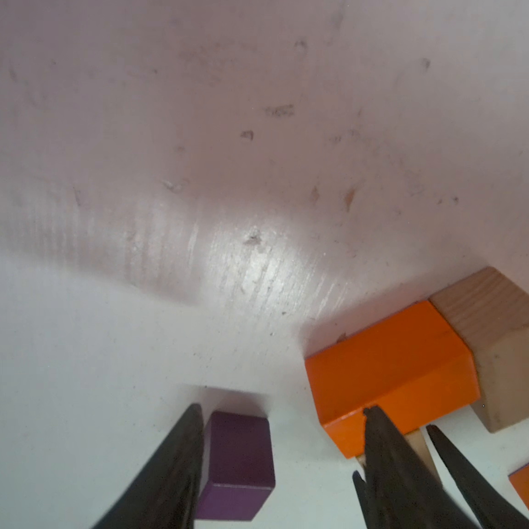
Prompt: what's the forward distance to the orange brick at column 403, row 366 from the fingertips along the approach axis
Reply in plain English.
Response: Around 2.1cm to go.

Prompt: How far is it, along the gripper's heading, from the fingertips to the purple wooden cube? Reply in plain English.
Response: I'd say 0.9cm.

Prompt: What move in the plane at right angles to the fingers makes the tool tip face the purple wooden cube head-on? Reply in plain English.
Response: Roughly 1.7cm to the left and 4.8cm down.

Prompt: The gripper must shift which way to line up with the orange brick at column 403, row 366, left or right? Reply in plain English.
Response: Right, I think.

